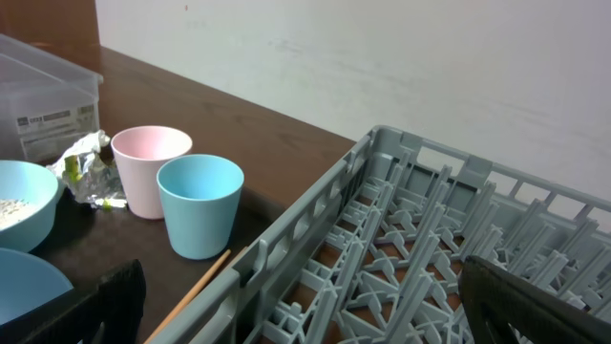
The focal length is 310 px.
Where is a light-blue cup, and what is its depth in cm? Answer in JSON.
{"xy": [200, 178], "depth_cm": 31.7}
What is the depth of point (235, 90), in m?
0.75
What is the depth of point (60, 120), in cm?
38.8
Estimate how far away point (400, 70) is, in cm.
55.6
